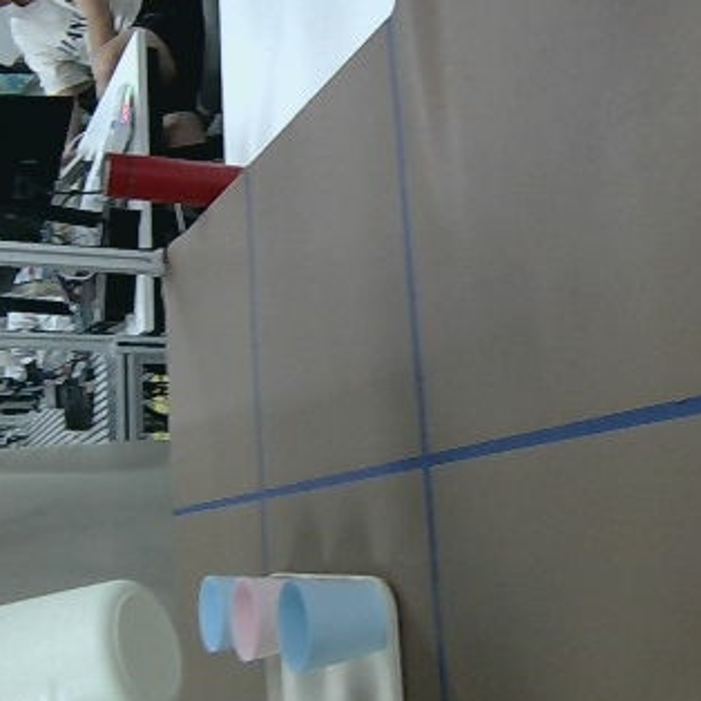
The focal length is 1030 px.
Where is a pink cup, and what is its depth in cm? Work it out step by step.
Pixel: (257, 592)
Edge pixels: (260, 577), (260, 657)
Size in the image = 657 - 577 = 80 px
True size ~ 7.1 cm
Depth = focal length * true size / size in the image = 1030 * 7.1 / 80 = 91.4 cm
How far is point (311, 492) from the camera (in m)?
1.055
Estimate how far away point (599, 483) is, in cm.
63.9
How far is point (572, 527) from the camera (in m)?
0.663
